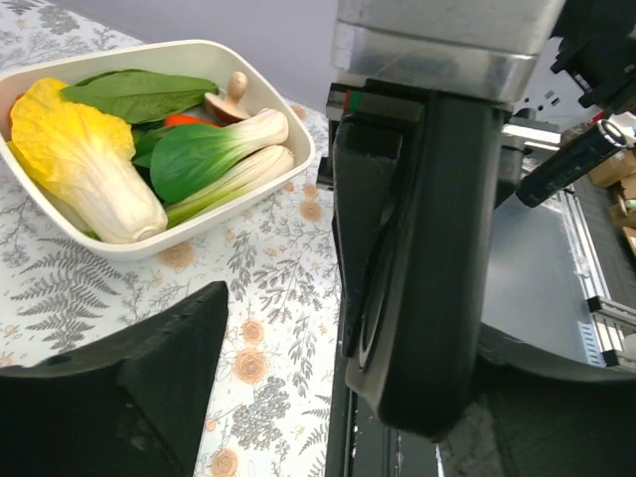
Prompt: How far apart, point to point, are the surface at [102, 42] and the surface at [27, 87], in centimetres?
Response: 22.1 cm.

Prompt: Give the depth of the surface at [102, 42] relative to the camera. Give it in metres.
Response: 0.623 m.

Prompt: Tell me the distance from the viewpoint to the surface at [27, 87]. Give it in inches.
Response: 17.9 in.

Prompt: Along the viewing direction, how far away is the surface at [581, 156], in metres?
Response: 0.742 m.

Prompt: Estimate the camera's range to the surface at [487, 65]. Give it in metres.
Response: 0.075 m.

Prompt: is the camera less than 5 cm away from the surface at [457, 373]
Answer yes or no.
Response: No.

